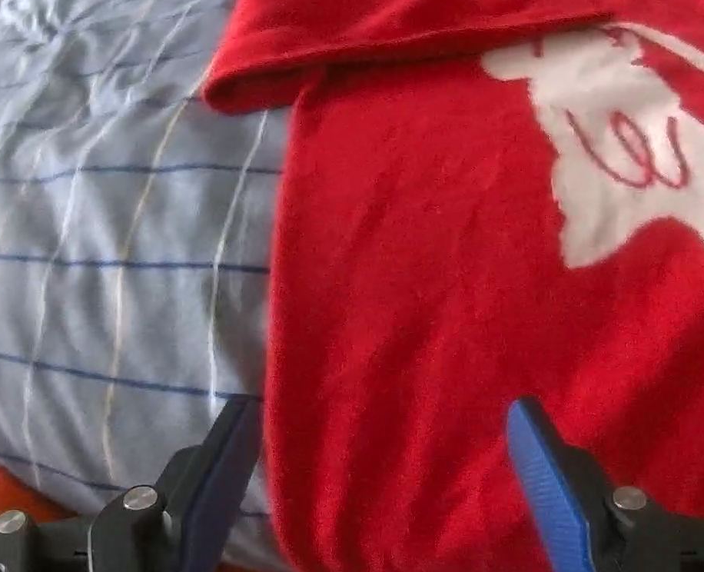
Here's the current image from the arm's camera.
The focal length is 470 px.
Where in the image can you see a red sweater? (x=539, y=311)
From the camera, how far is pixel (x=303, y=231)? 7.7 inches
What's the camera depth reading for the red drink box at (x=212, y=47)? I don't see a red drink box.
